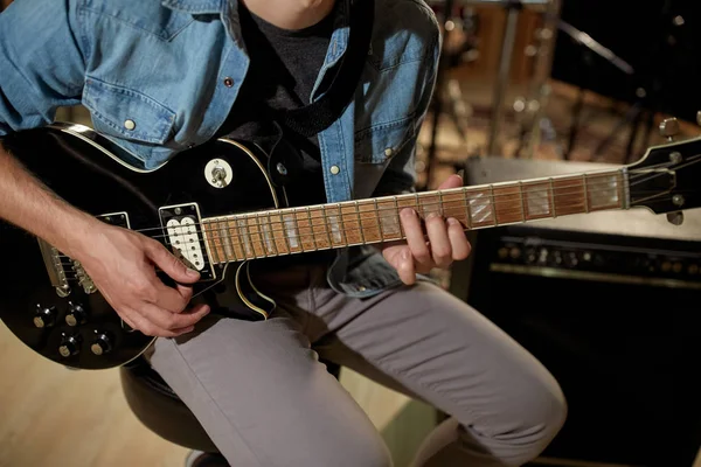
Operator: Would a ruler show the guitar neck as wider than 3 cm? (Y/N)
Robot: Y
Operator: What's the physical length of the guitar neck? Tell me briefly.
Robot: Probably 45.0 cm.
